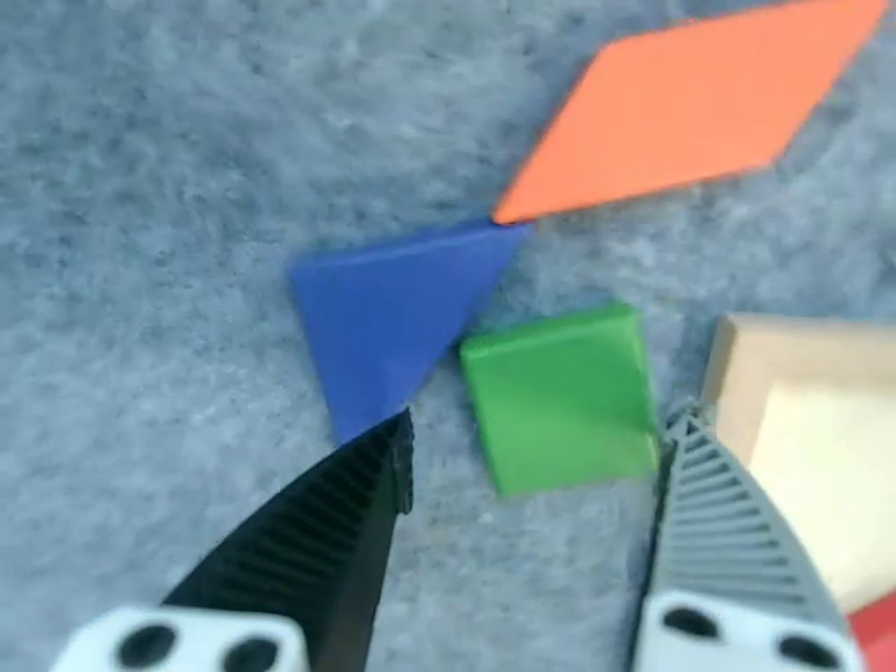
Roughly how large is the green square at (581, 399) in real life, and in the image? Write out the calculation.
Physical size ≈ 3.4 cm
Edge pixels: (479, 424), (648, 384)
Size in pixels = √((648 - 479)² + (424 - 384)²) = 174 px
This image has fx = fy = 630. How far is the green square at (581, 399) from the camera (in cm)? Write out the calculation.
Distance = focal length · physical size / size in pixels = 630 · 3.4 / 174 = 12.3 cm
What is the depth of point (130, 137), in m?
0.120
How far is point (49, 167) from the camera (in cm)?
12.2
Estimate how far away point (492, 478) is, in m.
0.134
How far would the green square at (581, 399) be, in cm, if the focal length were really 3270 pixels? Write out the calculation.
Distance = focal length · physical size / size in pixels = 3270 · 3.4 / 174 = 63.9 cm
